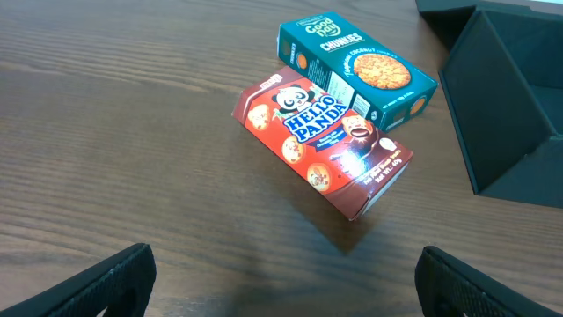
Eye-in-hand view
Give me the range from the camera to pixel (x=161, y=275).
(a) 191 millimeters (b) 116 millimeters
a

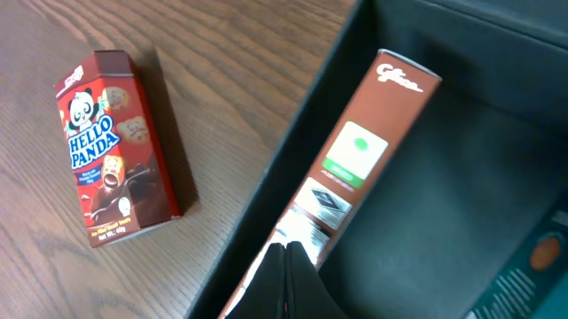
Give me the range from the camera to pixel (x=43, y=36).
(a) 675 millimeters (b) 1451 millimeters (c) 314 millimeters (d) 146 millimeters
c

